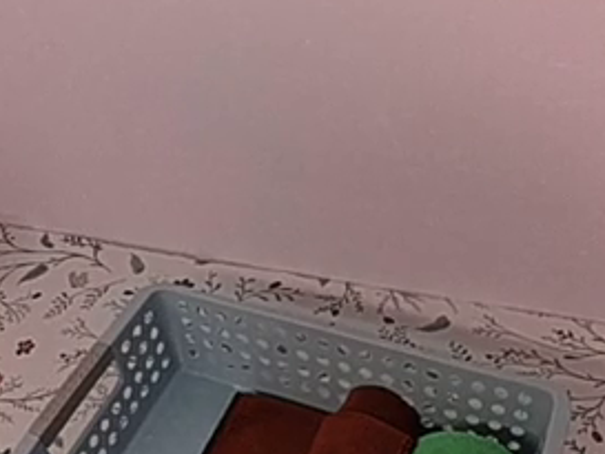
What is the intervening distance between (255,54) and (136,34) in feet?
0.323

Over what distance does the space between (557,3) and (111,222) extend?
437 mm

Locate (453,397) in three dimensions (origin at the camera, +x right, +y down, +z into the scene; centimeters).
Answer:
(9.4, 10.7, 45.9)

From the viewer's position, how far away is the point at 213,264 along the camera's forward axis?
66.4 cm

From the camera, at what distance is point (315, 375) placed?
506 mm

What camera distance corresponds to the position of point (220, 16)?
0.521 meters

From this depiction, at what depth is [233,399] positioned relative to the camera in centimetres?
51.7

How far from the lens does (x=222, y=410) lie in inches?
20.83

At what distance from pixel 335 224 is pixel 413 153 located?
0.096 meters

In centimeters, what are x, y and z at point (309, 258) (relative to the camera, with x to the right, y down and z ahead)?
(0.6, 2.6, 63.3)

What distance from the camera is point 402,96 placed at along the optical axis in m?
0.514

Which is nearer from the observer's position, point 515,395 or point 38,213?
point 515,395

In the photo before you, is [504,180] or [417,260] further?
[417,260]

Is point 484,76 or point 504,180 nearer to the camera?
point 484,76

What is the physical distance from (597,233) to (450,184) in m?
0.115

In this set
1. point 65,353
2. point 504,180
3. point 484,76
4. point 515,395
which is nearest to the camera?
point 515,395

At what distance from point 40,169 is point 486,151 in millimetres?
403

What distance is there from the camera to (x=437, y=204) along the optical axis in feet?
1.830

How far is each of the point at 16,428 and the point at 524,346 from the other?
0.394 meters

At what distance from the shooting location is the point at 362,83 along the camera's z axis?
0.517 metres

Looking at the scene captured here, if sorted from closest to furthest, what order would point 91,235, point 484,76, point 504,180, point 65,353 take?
point 484,76
point 504,180
point 65,353
point 91,235

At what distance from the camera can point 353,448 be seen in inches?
17.09

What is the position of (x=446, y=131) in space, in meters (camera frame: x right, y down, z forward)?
(0.100, -0.067, 0.519)
